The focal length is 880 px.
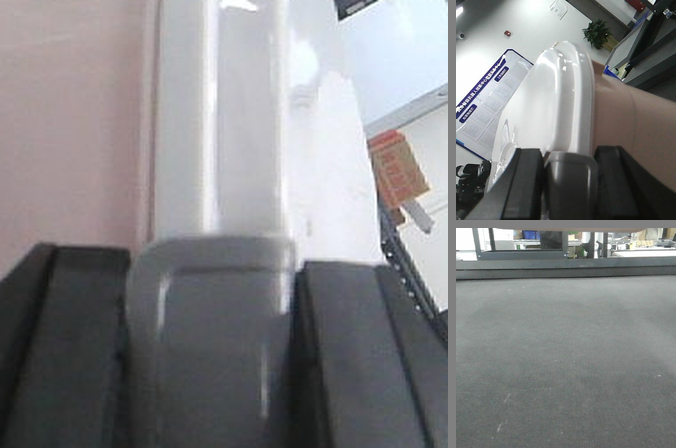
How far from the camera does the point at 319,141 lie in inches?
7.90

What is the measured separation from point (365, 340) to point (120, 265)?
28mm

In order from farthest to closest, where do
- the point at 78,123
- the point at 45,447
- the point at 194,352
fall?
1. the point at 78,123
2. the point at 194,352
3. the point at 45,447

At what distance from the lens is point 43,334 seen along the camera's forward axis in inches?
3.49

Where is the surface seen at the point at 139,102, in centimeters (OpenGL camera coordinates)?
(-1.2, 1.7, -11.8)

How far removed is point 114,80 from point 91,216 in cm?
2.0

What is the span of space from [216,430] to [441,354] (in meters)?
0.03

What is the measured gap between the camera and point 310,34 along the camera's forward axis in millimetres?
194

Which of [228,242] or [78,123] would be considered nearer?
[228,242]

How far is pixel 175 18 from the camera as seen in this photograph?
118 millimetres

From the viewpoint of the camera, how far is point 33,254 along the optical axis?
10.2 cm

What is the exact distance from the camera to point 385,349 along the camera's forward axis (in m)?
0.09

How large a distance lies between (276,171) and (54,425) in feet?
0.14

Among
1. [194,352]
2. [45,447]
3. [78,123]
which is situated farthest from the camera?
[78,123]

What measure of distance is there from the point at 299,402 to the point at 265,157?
3.0cm

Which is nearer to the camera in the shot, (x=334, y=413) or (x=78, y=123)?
(x=334, y=413)

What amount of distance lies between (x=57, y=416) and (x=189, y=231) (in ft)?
0.10

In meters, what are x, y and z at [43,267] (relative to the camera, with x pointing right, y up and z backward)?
(-0.020, -0.005, -0.099)

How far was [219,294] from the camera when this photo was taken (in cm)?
9.9

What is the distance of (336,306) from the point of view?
0.314 feet

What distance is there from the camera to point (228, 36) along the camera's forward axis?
116 millimetres

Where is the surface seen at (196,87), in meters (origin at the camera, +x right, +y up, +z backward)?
(-0.004, 0.017, -0.111)

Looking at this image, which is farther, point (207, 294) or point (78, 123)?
point (78, 123)
